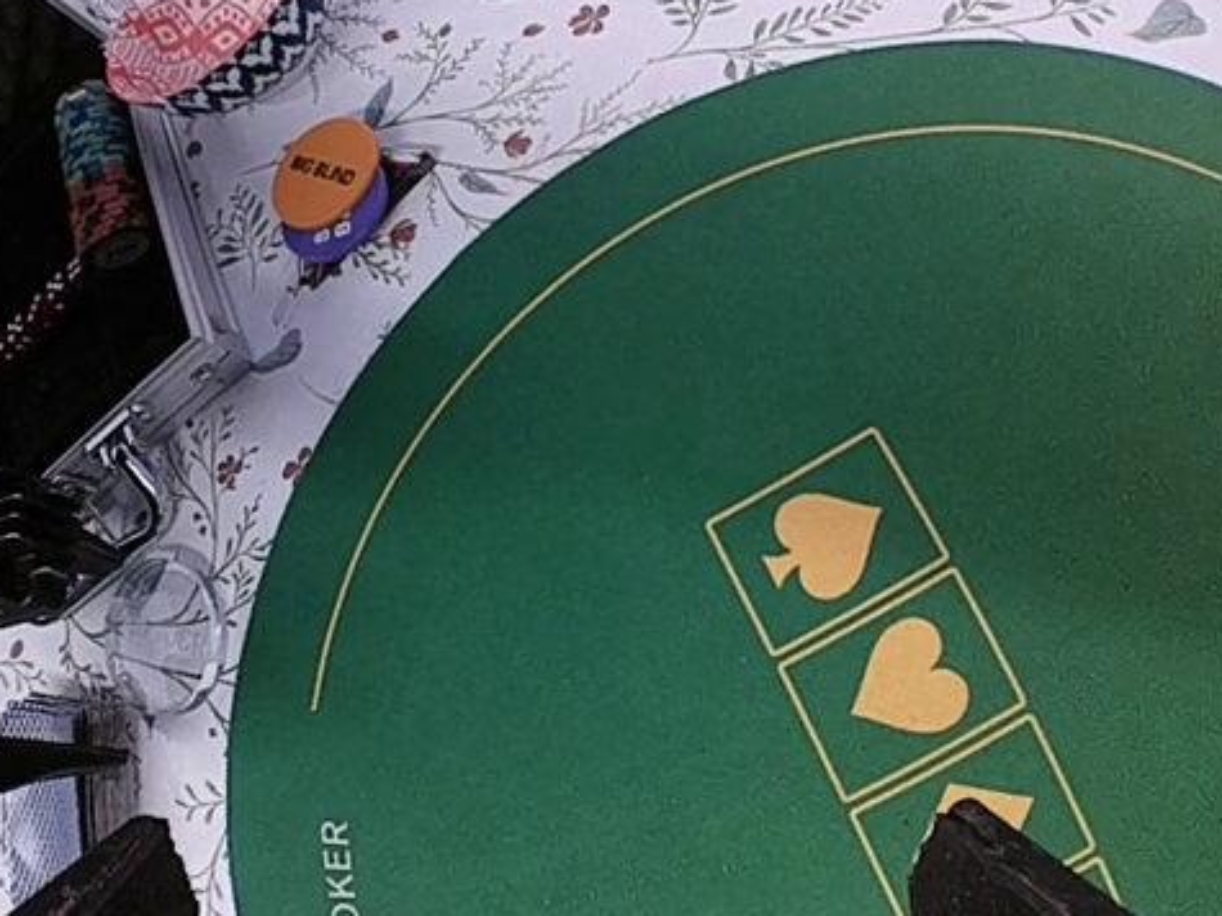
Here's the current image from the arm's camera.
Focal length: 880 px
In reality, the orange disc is 48 mm wide.
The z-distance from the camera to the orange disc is 316 mm.
